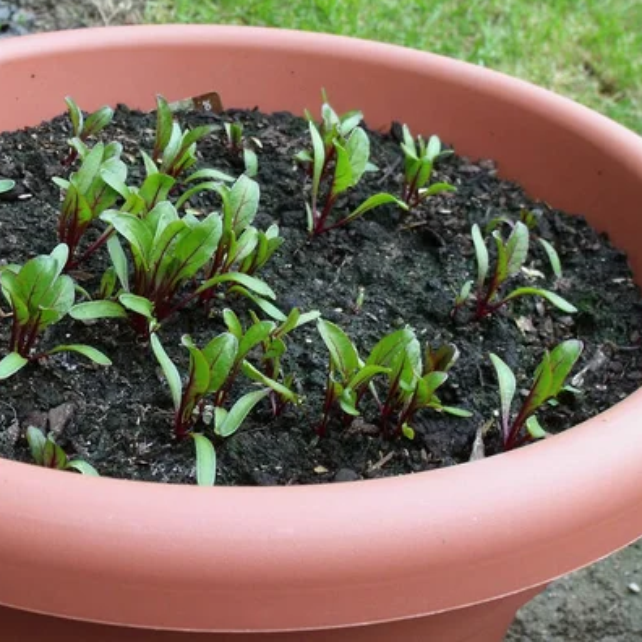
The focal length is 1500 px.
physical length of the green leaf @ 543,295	2.8 cm
